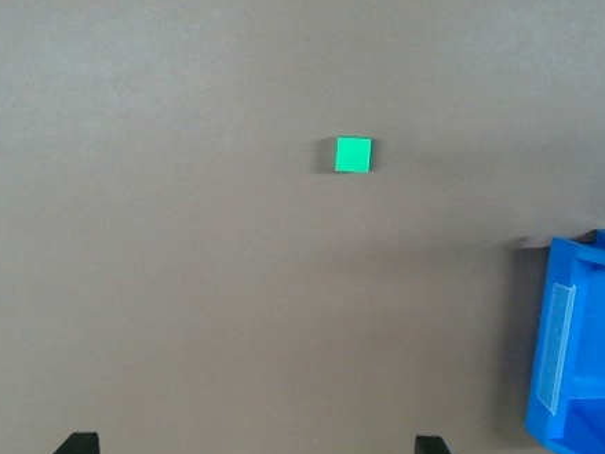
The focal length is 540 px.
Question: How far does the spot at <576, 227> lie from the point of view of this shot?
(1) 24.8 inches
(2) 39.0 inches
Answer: 1

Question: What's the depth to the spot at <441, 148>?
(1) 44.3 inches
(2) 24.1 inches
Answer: 2

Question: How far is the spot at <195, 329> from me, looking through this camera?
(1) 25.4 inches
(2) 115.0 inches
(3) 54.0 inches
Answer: 1

